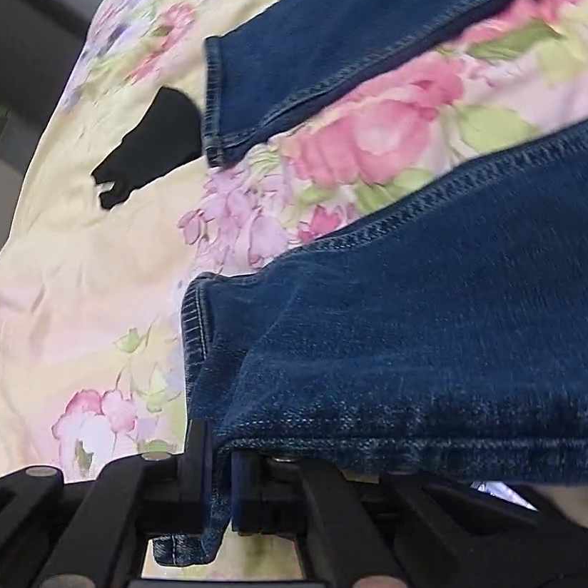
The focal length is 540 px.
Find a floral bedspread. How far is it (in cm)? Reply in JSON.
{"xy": [78, 383], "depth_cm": 34.8}
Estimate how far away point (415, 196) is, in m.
0.229
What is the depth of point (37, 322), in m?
0.431
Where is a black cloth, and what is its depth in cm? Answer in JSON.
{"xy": [165, 138], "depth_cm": 44.5}
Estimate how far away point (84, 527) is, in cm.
7.6
